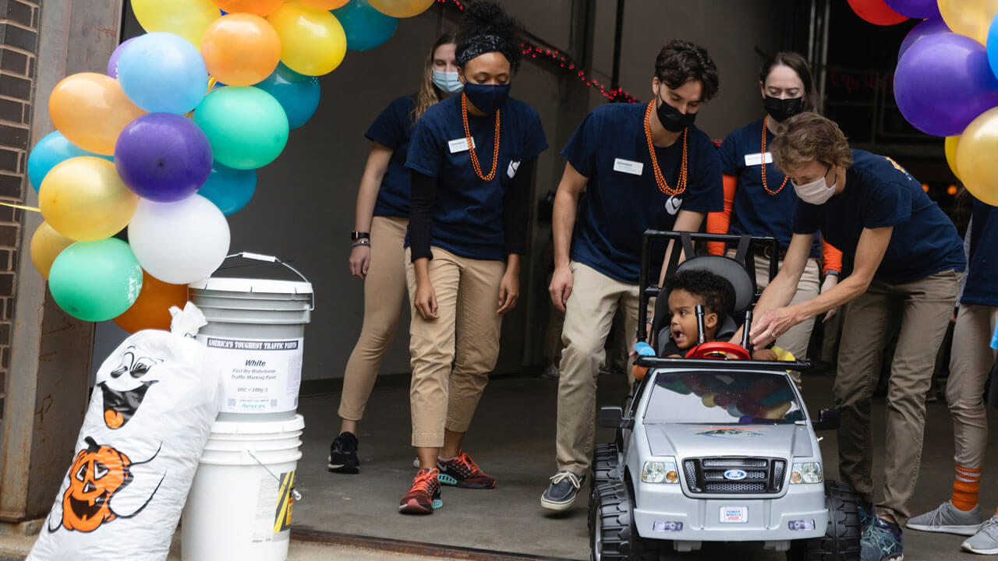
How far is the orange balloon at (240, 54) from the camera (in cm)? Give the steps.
Endpoints: (199, 49), (281, 49)
True size ≈ 27.2 cm
Apparent size = 281 - 199 = 82 px
Focal length ≈ 1880 px
Distance from the camera = focal length · true size / apparent size = 1880 · 27.2 / 82 = 623.6 cm
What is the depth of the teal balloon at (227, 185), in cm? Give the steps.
Endpoints: (251, 169), (225, 215)
True size ≈ 19.0 cm
Apparent size = √((251 - 225)² + (215 - 169)²) = 53 px
Distance from the camera = focal length · true size / apparent size = 1880 · 19.0 / 53 = 674.0 cm
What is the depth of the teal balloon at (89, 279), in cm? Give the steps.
Endpoints: (47, 279), (142, 279)
True size ≈ 30.5 cm
Apparent size = 142 - 47 = 95 px
Distance from the camera = focal length · true size / apparent size = 1880 · 30.5 / 95 = 603.6 cm
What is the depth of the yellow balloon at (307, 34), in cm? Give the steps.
Endpoints: (273, 27), (343, 27)
True size ≈ 25.6 cm
Apparent size = 343 - 273 = 70 px
Distance from the camera = focal length · true size / apparent size = 1880 · 25.6 / 70 = 687.5 cm
